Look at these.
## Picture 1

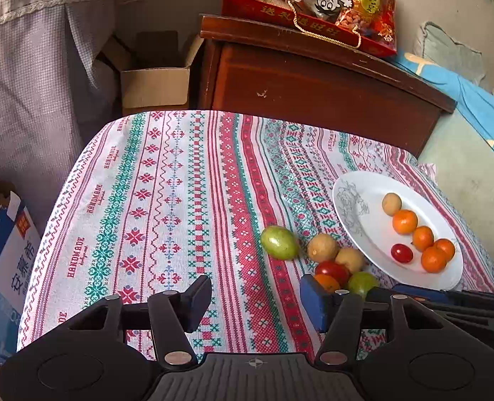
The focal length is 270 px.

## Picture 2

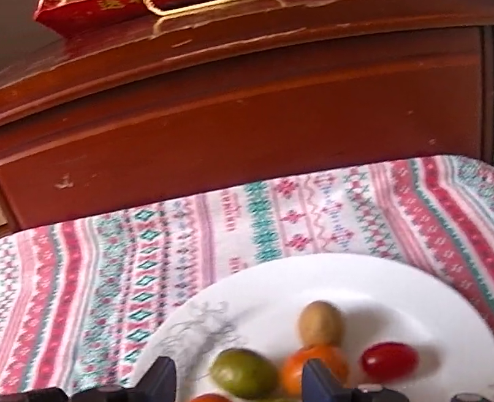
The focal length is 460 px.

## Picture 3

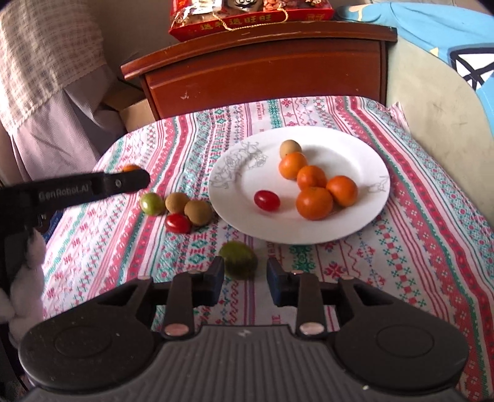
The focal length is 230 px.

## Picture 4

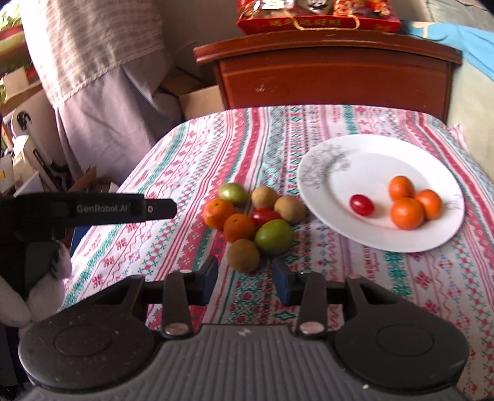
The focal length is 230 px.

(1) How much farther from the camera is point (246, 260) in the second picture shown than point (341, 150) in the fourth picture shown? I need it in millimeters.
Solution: 56 mm
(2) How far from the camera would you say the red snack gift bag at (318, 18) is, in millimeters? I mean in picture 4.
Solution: 378 mm
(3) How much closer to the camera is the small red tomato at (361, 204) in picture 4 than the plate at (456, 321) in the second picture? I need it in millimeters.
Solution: 37 mm
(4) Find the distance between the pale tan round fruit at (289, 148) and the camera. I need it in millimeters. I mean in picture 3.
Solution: 259 mm
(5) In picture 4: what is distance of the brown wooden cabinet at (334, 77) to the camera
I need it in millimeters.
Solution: 316 mm
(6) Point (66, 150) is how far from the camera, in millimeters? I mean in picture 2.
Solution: 349 mm
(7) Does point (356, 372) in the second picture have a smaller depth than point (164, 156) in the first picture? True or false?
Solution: True
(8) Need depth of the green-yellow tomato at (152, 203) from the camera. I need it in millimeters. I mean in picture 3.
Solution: 248 mm
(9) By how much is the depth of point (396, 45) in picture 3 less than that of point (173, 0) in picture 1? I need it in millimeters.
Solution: 265 mm
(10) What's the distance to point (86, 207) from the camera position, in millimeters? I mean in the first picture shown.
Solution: 224 mm
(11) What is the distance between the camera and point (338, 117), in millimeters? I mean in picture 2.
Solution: 359 mm
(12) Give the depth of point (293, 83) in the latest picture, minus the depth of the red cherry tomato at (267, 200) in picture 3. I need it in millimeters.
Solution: 123 mm
